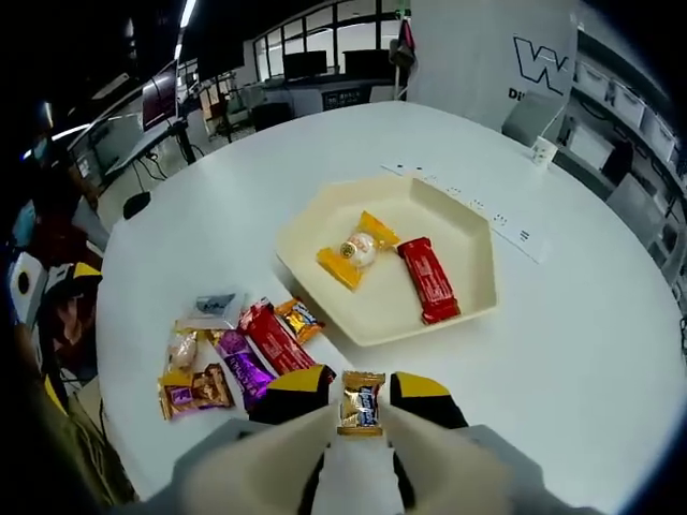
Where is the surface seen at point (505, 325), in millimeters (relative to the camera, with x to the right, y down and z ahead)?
(140, 54, 176)

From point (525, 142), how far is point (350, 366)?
53.01 inches

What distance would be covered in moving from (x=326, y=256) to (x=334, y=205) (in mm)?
80

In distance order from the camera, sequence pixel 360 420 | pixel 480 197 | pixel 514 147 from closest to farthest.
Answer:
1. pixel 360 420
2. pixel 480 197
3. pixel 514 147

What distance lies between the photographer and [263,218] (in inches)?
10.69

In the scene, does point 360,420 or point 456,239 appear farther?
point 456,239

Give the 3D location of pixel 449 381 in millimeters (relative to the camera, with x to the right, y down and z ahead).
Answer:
(72, 88, 150)

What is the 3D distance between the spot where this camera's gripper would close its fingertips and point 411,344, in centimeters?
5.6

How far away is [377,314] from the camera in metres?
0.185

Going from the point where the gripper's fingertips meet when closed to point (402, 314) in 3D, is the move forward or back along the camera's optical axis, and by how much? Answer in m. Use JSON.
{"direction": "forward", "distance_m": 0.057}

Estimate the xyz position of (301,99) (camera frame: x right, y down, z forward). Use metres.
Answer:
(-0.544, -1.665, 1.710)

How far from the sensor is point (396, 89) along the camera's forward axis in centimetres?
185.7

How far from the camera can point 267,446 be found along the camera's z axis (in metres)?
0.044

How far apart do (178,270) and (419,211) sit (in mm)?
314

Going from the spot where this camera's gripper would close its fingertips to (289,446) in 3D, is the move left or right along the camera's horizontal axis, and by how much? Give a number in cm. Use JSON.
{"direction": "left", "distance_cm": 3.2}

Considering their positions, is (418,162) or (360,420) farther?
(418,162)

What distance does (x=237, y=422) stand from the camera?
0.053 metres

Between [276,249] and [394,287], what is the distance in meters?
0.110

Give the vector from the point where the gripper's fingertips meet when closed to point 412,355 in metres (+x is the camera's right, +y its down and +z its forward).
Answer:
(0.033, 0.014, 0.038)

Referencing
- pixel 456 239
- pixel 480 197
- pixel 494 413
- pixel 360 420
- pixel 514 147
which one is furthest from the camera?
pixel 514 147

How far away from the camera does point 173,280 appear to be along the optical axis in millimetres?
212

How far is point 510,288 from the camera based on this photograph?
0.201 m

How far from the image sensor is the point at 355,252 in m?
0.204

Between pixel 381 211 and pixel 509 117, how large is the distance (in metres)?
1.487

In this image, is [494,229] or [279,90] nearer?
[494,229]

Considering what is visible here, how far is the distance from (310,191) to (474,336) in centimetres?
27.3

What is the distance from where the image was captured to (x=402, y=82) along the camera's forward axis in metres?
1.813
